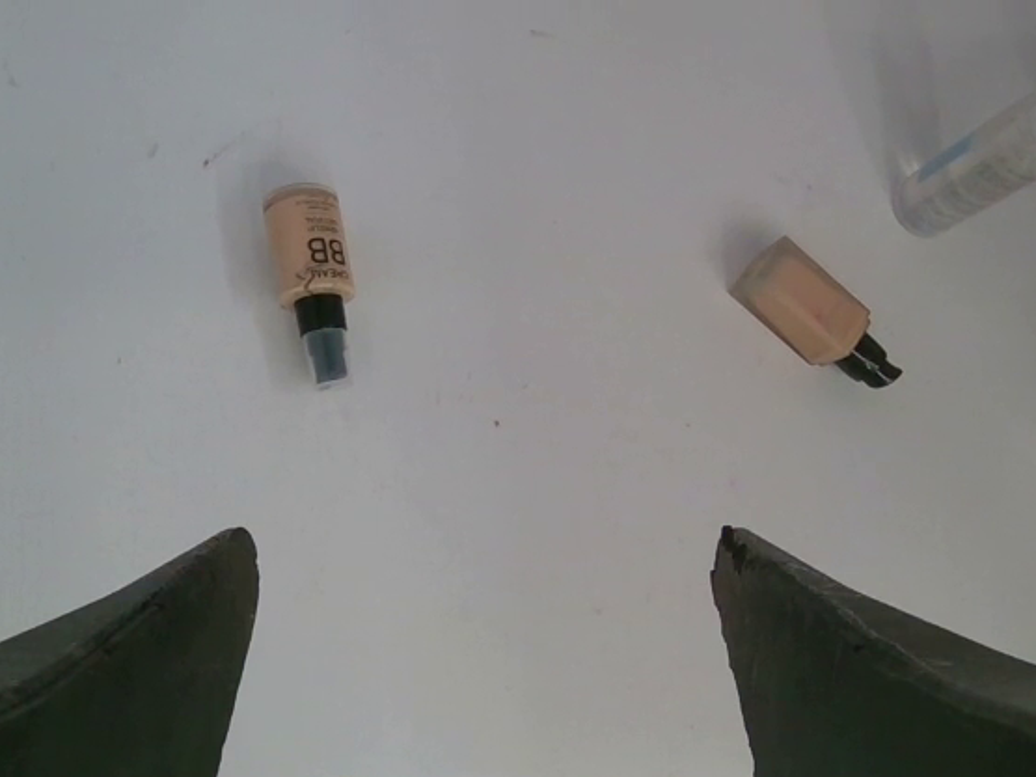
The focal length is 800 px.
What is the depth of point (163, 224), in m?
0.395
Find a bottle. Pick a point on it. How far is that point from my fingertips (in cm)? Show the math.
Where the fingertips would meet: at (483, 545), depth ≈ 14.9 cm
Bottle: at (1029, 140), depth ≈ 40.2 cm
Ahead = object depth − fingertip depth = 40.2 − 14.9 = 25.3 cm
Right of the fingertips ≈ 27.4 cm
Down from the fingertips ≈ -17.4 cm
Total distance = √(ahead² + right² + down²) = √(25.3² + 27.4² + (-17.4)²) = 41.2 cm
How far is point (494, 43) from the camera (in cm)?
45.0
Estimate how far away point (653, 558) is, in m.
0.421
